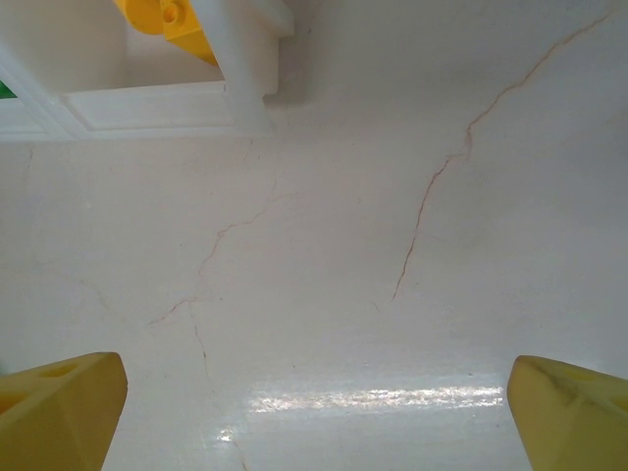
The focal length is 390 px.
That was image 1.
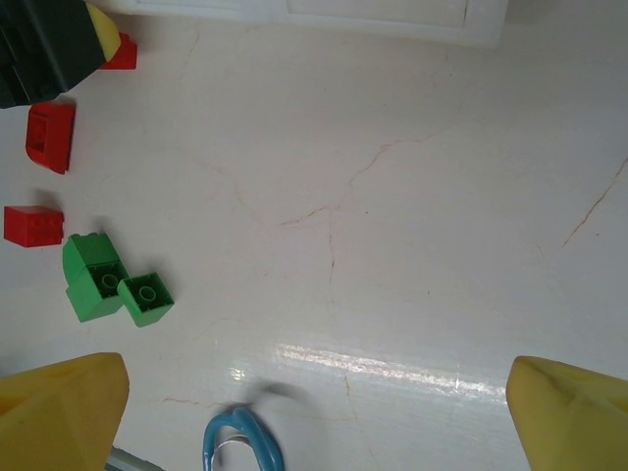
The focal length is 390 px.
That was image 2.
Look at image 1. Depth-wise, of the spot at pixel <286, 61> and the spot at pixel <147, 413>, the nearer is the spot at pixel <286, 61>.
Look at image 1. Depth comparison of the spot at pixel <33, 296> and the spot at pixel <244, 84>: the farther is the spot at pixel <33, 296>.
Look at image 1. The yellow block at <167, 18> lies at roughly 0.169 meters from the camera.
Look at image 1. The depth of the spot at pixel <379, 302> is 0.194 meters.
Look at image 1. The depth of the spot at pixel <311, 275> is 0.205 meters.
